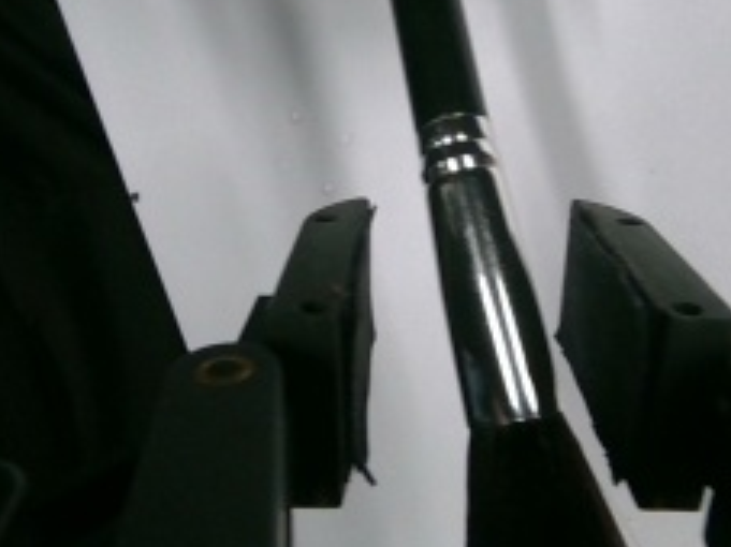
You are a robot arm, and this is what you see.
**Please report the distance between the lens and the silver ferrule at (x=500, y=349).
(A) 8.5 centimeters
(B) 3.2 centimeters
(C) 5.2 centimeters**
(A)

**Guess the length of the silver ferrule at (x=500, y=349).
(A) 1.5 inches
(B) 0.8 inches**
(A)

